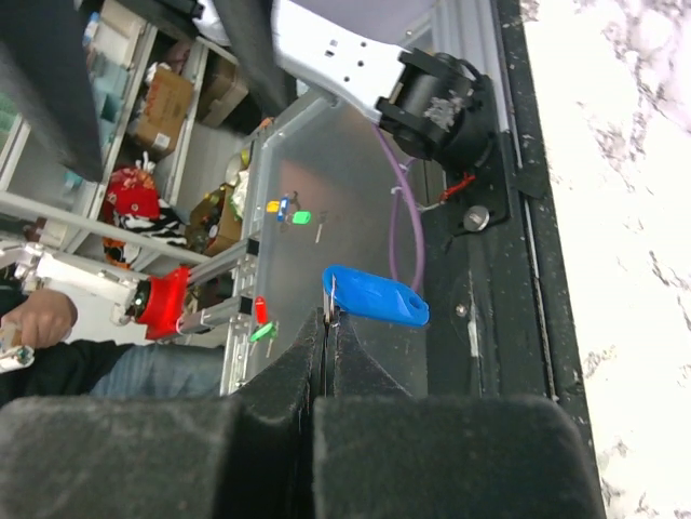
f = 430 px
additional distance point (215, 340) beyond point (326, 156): 0.6m.
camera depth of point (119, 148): 1.9m.
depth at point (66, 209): 2.0m.
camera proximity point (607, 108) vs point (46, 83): Point (46, 83).
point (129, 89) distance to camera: 2.0m.
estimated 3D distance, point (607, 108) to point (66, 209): 2.3m.
